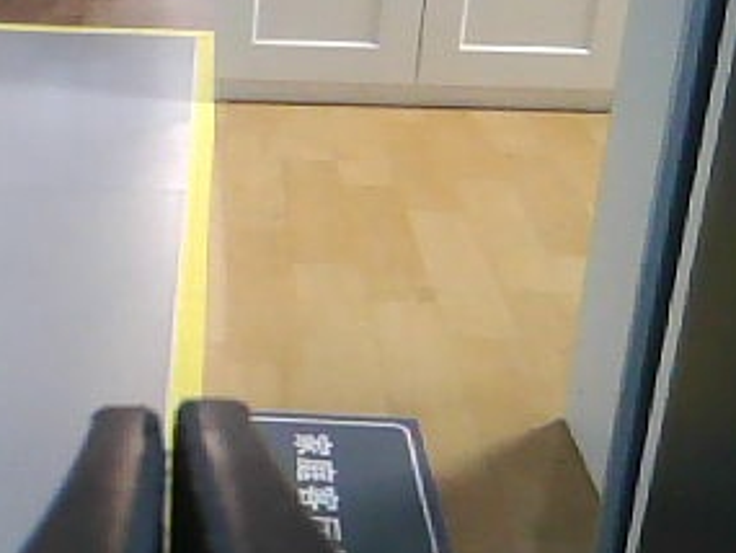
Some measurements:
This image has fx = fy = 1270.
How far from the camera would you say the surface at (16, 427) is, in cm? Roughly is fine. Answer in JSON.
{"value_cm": 177}
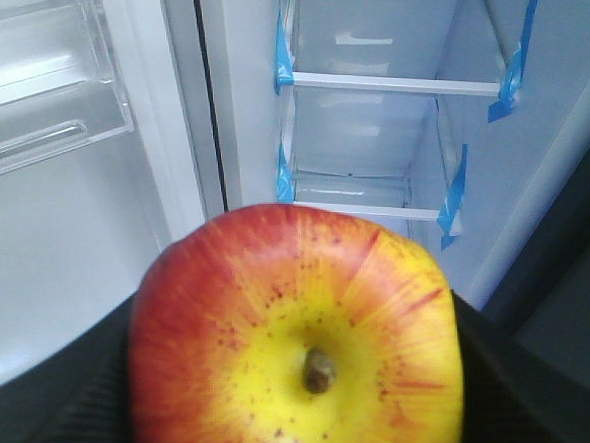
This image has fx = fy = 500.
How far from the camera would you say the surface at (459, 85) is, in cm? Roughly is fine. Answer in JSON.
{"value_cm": 59}
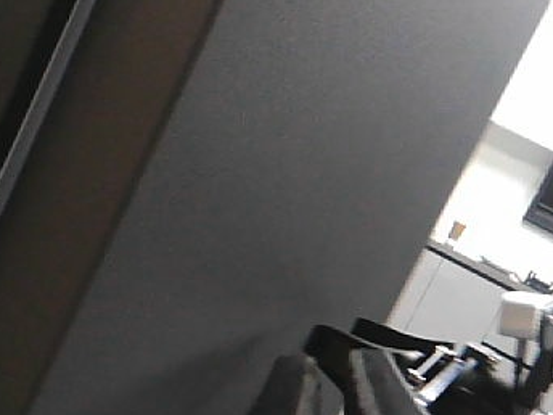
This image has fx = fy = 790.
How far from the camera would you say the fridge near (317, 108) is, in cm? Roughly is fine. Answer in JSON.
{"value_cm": 57}
